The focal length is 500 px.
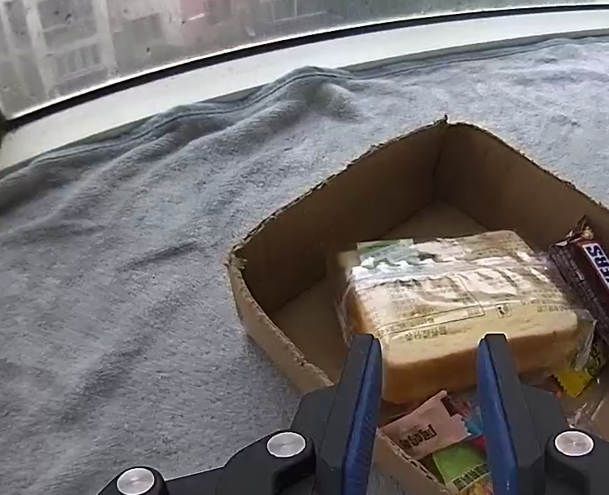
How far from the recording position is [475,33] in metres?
0.453

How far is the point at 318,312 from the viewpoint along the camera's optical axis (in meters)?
0.267

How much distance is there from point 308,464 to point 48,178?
332 millimetres

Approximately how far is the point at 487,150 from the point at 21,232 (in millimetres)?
311

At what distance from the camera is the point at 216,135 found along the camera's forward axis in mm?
358

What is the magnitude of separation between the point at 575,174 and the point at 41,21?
0.426m

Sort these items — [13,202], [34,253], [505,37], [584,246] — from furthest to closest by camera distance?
[505,37] → [13,202] → [34,253] → [584,246]

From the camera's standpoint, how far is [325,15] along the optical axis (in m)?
0.409

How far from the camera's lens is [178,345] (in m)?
0.261

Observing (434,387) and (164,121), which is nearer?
(434,387)

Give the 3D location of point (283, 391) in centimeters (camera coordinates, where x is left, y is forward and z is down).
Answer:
(1.3, 24.3, 7.1)

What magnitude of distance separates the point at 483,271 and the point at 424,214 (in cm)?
9.3

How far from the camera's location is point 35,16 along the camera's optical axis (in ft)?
0.999

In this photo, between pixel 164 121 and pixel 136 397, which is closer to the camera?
pixel 136 397

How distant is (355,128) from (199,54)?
146 mm

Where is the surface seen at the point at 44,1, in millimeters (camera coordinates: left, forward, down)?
(201, 300, -169)

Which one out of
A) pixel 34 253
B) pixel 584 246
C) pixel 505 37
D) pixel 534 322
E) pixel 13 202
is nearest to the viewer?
pixel 534 322

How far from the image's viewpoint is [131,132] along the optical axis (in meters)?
0.362

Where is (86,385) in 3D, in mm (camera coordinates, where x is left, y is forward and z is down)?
(119, 242, 72)

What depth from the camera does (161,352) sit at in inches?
10.17

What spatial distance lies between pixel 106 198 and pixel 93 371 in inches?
5.00

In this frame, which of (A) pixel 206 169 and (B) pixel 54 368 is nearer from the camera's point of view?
(B) pixel 54 368

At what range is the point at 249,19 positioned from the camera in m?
0.385
